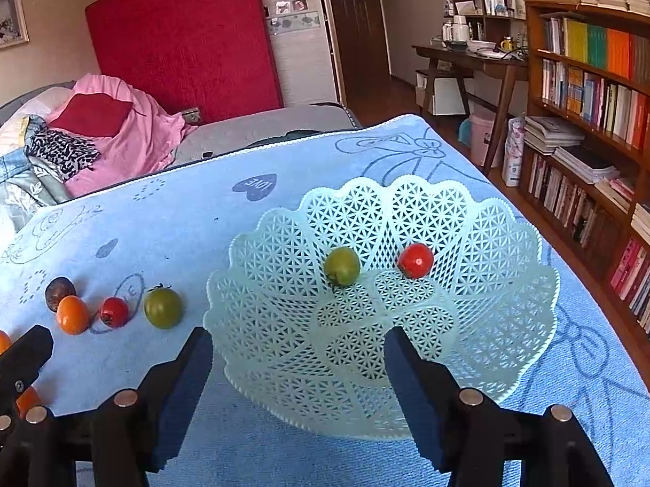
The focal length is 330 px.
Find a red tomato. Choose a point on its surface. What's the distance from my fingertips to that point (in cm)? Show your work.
Where the fingertips would meet: pixel (297, 341), depth ≈ 12.9 cm
Red tomato: pixel (416, 260), depth ≈ 23.1 cm
Ahead = object depth − fingertip depth = 23.1 − 12.9 = 10.2 cm
Right of the fingertips ≈ 8.8 cm
Down from the fingertips ≈ -2.9 cm
Total distance = √(ahead² + right² + down²) = √(10.2² + 8.8² + (-2.9)²) = 13.8 cm
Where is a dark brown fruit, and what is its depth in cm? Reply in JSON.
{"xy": [60, 287], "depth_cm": 29.9}
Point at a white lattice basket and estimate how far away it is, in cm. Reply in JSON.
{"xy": [300, 344], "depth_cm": 21.7}
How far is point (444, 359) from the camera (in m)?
0.18
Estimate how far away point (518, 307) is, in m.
0.16
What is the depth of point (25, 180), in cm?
87.5
